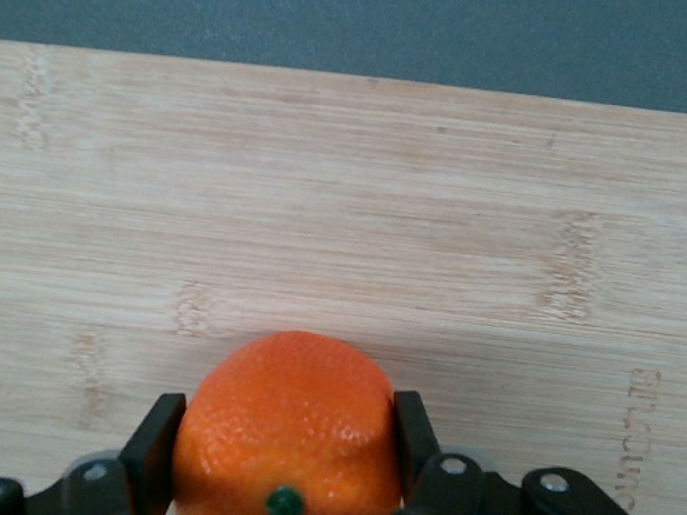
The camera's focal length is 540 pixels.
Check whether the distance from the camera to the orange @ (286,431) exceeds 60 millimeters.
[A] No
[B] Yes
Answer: B
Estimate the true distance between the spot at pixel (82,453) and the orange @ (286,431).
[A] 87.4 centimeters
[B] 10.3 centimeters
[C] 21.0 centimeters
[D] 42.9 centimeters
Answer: B
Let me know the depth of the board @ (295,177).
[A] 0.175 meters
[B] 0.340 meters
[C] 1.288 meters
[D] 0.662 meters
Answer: A
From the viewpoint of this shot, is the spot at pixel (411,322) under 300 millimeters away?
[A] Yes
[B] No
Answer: A
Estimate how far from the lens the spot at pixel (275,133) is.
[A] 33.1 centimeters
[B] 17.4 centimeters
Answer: B
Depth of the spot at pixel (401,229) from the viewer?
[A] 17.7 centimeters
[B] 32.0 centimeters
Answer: A
